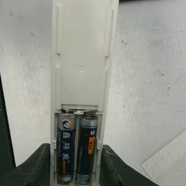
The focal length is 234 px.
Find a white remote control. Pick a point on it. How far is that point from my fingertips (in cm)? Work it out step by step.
Where the fingertips would meet: pixel (74, 150), depth ≈ 14.9 cm
White remote control: pixel (86, 45), depth ≈ 10.7 cm
Ahead = object depth - fingertip depth = 10.7 - 14.9 = -4.2 cm
Right of the fingertips ≈ 0.6 cm
Down from the fingertips ≈ -5.3 cm
Total distance = sqrt(ahead^2 + right^2 + down^2) = sqrt((-4.2)^2 + 0.6^2 + (-5.3)^2) = 6.8 cm
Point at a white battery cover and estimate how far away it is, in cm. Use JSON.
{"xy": [184, 143], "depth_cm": 37.3}
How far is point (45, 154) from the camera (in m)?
0.123
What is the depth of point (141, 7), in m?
0.386
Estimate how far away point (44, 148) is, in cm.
13.3
